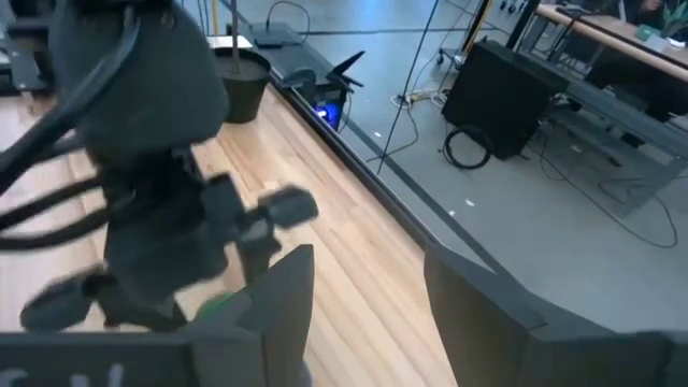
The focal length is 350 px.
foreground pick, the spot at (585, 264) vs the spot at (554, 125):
The spot at (585, 264)
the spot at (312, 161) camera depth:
0.61m
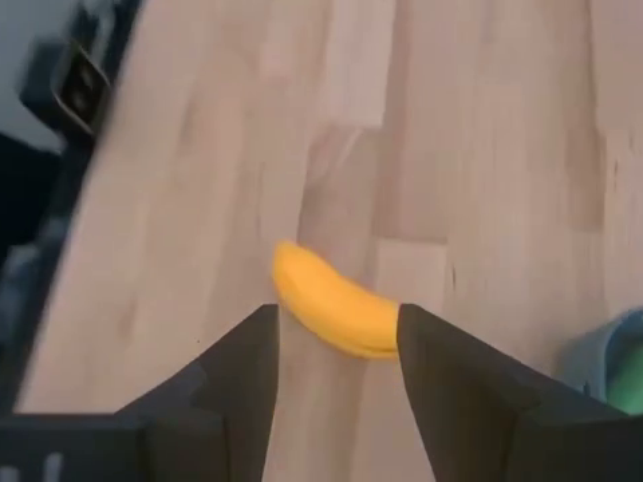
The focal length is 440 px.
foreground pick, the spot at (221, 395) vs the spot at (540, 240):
The spot at (221, 395)
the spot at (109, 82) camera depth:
0.30m
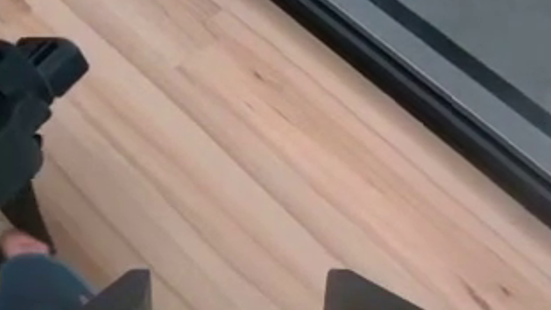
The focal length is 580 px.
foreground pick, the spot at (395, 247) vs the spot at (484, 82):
The spot at (395, 247)
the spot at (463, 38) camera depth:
1.77m
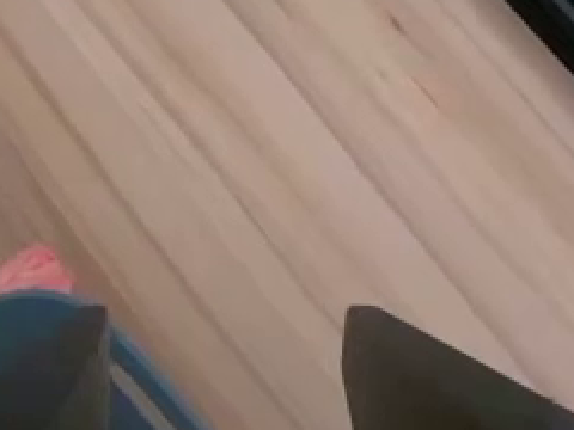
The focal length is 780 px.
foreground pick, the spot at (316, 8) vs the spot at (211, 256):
The spot at (211, 256)
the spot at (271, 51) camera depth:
0.34m
